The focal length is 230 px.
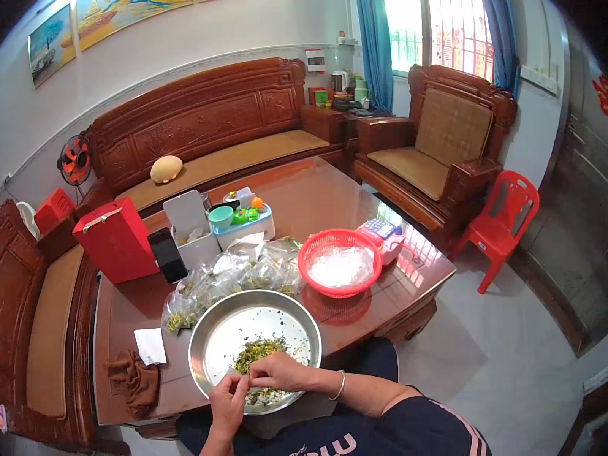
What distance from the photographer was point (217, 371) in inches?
18.36

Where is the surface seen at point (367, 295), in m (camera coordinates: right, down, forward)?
(0.205, 0.213, 0.710)

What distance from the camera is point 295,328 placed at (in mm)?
562

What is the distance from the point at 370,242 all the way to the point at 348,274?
4.75 inches

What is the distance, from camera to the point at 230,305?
58.5 centimetres

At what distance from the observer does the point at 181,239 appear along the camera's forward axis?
0.760 meters

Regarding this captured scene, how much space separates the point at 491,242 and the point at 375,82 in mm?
1808

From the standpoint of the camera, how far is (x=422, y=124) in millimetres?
1612

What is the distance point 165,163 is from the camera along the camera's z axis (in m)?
1.531

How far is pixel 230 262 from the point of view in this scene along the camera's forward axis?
66.9cm

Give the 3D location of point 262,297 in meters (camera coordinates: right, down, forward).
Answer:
(-0.112, 0.187, 0.601)

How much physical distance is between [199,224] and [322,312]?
0.535 m

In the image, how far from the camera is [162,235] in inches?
24.13

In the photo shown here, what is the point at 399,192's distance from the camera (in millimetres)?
1412

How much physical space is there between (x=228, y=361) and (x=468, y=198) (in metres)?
1.342

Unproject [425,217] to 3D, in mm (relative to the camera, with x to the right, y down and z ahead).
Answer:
(725, -79, 1265)

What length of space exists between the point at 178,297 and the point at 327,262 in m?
0.466

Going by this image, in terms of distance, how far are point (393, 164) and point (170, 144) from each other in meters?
1.855
